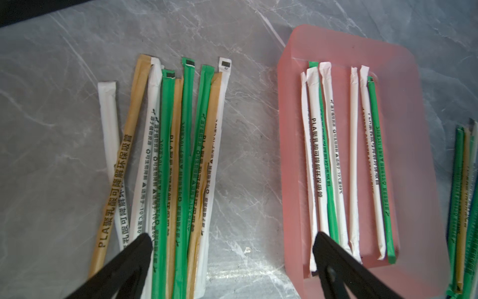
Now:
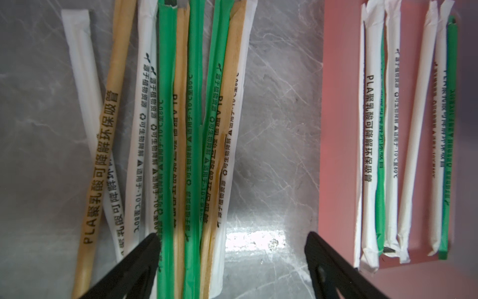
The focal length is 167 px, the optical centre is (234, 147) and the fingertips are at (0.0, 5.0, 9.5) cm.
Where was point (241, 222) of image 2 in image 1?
[220, 232]
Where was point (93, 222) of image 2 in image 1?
[107, 230]
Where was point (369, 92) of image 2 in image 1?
[313, 130]
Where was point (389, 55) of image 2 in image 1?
[326, 104]
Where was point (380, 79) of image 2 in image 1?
[320, 120]
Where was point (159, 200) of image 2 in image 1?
[157, 213]
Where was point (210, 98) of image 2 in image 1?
[197, 137]
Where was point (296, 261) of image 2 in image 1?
[267, 265]
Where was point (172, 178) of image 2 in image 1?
[167, 196]
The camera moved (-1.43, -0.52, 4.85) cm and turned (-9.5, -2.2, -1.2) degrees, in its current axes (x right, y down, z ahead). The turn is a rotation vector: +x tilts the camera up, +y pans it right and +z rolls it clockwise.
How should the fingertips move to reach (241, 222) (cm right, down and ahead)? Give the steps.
Same point in image 1: (220, 232)
Lens distortion: small
Corrected for the turn = (220, 232) rotated by (9.5, 2.2, 1.2) degrees = (226, 199)
Disparity in y = 199 - 222 = -23 px
Pixels from centre = 199 - 147 = 52 px
Depth = (focal length · move down - pixels from centre · move ahead) / disparity = (167 · (-0.52) - 52 · 4.85) / (-23) = (-86.84 - 252.2) / (-23) = -339.04 / (-23) = 14.7 cm
Right of the camera ≈ 0.5 cm
Down from the camera ≈ 6.2 cm
From the fingertips = (right, down, depth) - fingertips = (0.5, 6.2, 14.7) - (0.0, 5.0, 9.5) = (0.5, 1.2, 5.2) cm
Is that point where the fingertips would close? no
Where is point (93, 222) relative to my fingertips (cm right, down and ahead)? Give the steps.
Same point in image 1: (107, 230)
Lens distortion: small
Corrected for the turn = (107, 230) rotated by (9.5, 2.2, 1.2) degrees = (123, 194)
Disparity in x = 123 - 93 = 30 px
Pixels from centre = 123 - 234 = -111 px
Depth = (focal length · move right - pixels from centre · move ahead) / disparity = (167 · (-1.43) - (-111) · 4.85) / 30 = (-238.81 - (-538.35)) / 30 = 299.54 / 30 = 10.0 cm
Right of the camera ≈ -8.4 cm
Down from the camera ≈ 4.2 cm
From the fingertips = (right, down, depth) - fingertips = (-8.4, 4.2, 10.0) - (0.0, 5.0, 9.5) = (-8.4, -0.8, 0.5) cm
Is that point where the fingertips would close? no
